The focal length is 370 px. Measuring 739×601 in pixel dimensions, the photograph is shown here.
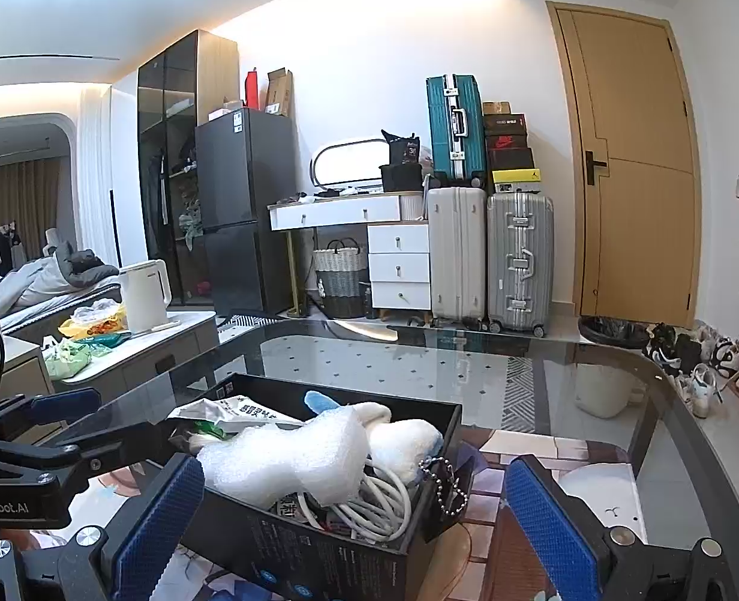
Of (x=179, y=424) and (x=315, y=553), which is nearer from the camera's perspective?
(x=315, y=553)

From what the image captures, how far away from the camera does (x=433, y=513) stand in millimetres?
140

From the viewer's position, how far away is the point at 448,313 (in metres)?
1.982

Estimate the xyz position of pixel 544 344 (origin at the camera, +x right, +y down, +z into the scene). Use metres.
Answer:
(0.273, 0.061, 0.527)

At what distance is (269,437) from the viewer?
158 millimetres

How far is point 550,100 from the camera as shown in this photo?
1873 mm

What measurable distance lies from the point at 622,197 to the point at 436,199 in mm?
1245

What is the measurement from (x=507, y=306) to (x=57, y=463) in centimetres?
192.2

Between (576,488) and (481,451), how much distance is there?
0.287ft

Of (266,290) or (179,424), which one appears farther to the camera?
(266,290)

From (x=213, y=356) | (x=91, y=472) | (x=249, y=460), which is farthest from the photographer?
(x=213, y=356)

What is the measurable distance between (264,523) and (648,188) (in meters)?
2.583

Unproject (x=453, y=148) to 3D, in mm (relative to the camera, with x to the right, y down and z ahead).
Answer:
(440, -808, 1791)

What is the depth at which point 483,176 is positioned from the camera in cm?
180.2

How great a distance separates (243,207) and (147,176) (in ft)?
4.012

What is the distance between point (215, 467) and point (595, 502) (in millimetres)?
251

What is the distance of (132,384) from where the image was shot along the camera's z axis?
0.835 m

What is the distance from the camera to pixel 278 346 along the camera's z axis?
1.905ft

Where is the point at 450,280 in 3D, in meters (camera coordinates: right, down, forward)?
(0.430, -0.114, 1.928)

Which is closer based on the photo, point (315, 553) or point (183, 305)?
point (315, 553)

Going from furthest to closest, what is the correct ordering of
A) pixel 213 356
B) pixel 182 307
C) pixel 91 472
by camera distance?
pixel 182 307, pixel 213 356, pixel 91 472

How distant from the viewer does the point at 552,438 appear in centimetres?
28.4

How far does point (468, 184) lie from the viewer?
1.837 metres
